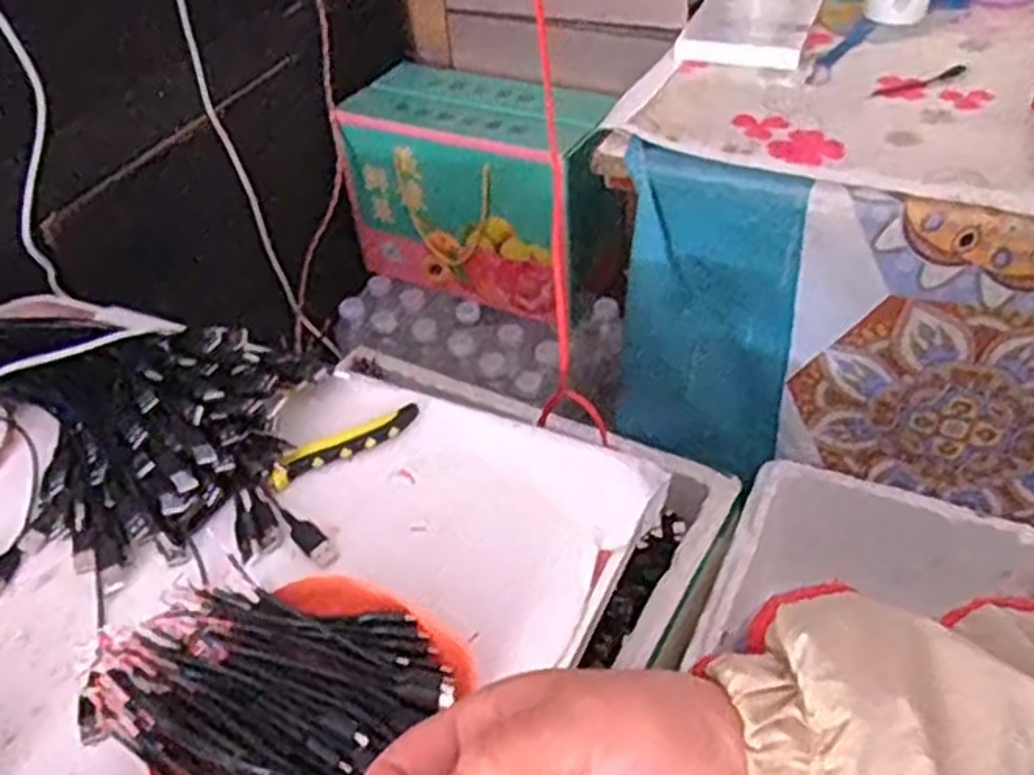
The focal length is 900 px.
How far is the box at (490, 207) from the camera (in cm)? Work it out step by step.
Edges: (344, 100), (549, 320)
Actual span across the view ≈ 38.1 cm
Span in the image = √((549 − 344)² + (320 − 100)²) = 301 px
Depth = focal length × actual span / span in the image = 900 × 38.1 / 301 = 113.9 cm
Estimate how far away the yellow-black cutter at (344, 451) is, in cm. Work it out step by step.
Edges: (270, 478), (419, 408)
Actual span across the view ≈ 10.8 cm
Span in the image = √((419 − 270)² + (478 − 408)²) = 165 px
Depth = focal length × actual span / span in the image = 900 × 10.8 / 165 = 58.9 cm
